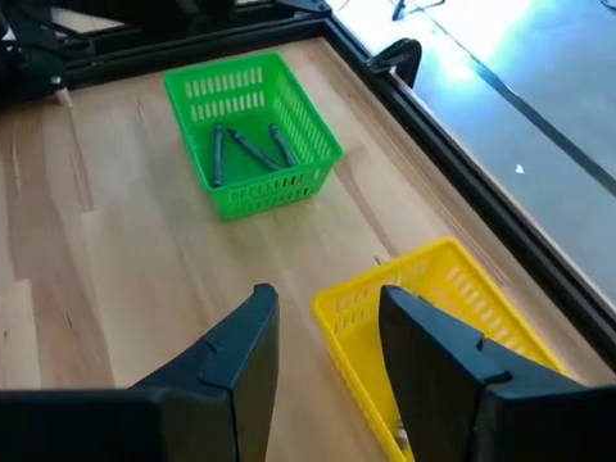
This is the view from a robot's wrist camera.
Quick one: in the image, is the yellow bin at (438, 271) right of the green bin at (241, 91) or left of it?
Right.
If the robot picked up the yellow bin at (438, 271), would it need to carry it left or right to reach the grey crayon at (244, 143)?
Left.
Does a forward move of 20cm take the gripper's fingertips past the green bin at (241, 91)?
No.
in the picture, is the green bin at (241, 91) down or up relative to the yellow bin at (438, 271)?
Up.
